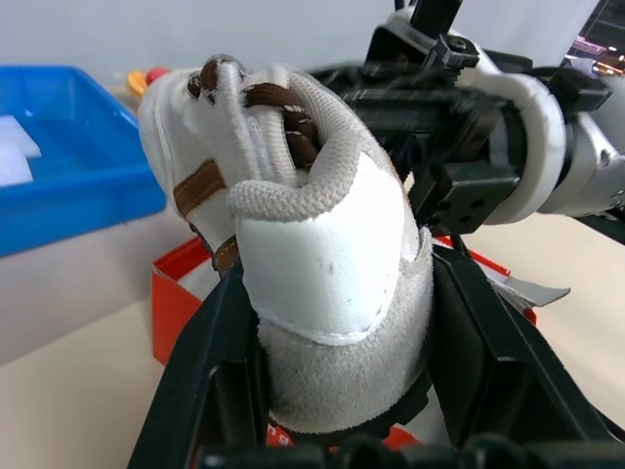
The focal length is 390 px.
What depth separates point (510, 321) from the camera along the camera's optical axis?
6.5 centimetres

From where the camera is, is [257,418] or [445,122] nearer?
[257,418]

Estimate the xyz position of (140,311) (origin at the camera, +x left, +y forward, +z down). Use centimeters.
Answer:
(12.3, 27.7, 5.5)

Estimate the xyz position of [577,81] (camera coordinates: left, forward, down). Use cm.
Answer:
(-10.5, 14.9, -6.0)

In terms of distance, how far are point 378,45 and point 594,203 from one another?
4.88 inches

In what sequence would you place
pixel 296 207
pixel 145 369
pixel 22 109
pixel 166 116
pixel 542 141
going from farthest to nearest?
1. pixel 22 109
2. pixel 145 369
3. pixel 542 141
4. pixel 166 116
5. pixel 296 207

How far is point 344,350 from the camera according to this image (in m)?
0.062

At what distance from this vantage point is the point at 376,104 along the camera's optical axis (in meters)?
0.116

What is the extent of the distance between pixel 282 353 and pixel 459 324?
0.102ft

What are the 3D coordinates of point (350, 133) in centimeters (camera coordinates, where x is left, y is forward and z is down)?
(-0.7, 6.8, -1.8)

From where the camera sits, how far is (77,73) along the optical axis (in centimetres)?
43.7

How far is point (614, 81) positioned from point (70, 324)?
332 millimetres

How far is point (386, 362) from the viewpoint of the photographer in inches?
2.65

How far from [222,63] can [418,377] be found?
7.9 cm

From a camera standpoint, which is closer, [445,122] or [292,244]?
[292,244]

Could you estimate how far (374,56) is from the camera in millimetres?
192

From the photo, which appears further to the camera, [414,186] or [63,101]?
[63,101]

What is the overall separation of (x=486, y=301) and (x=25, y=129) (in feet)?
1.650

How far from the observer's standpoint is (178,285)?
20.0 centimetres

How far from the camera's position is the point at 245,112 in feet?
0.257

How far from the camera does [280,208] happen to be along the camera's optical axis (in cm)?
5.6

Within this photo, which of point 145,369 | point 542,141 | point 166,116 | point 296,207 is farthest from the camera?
point 145,369

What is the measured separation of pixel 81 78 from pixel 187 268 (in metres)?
0.334
